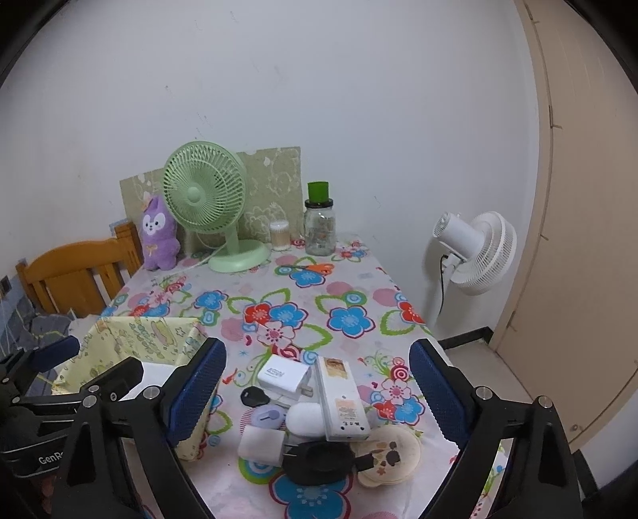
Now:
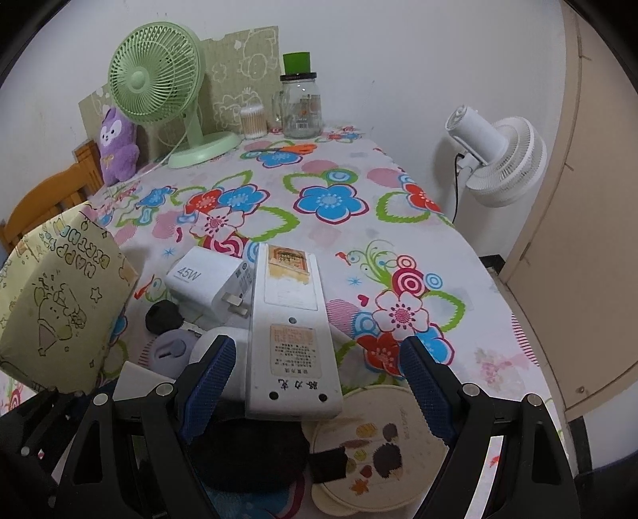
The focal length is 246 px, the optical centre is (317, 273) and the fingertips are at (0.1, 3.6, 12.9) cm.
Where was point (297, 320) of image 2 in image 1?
[345, 397]
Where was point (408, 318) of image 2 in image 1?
[399, 392]
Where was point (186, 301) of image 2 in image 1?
[270, 387]
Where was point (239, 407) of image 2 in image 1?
[321, 437]
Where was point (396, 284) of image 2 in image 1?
[393, 375]
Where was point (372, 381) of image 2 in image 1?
[382, 424]
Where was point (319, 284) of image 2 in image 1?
[353, 378]
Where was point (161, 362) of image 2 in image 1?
[263, 422]
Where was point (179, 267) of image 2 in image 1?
[266, 367]
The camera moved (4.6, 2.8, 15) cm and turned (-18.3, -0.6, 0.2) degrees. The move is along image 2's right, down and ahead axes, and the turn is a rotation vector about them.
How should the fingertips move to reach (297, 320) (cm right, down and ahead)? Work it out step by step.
Same point in image 1: (345, 397)
Lens distortion: too large to triangulate
Estimated depth ≈ 13.1 cm
Right of the camera = (x - centre x) * depth / focal length = (297 - 317) * 13.1 / 246 = -1.1 cm
Down from the camera = (y - centre y) * depth / focal length = (320 - 273) * 13.1 / 246 = 2.5 cm
Offset = (right, down, depth) - fingertips = (-1.1, 2.5, 13.1) - (0.1, 3.6, 12.9) = (-1.2, -1.1, 0.2) cm
Is that point where the fingertips would close? maybe
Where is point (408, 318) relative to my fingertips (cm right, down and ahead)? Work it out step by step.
Same point in image 1: (399, 392)
Lens distortion: too large to triangulate
Estimated depth ≈ 16.1 cm
Right of the camera ≈ 6.3 cm
Down from the camera ≈ 3.1 cm
Offset = (right, down, depth) - fingertips = (6.3, 3.1, 16.1) - (0.1, 3.6, 12.9) = (6.2, -0.5, 3.2) cm
Is that point where the fingertips would close? no
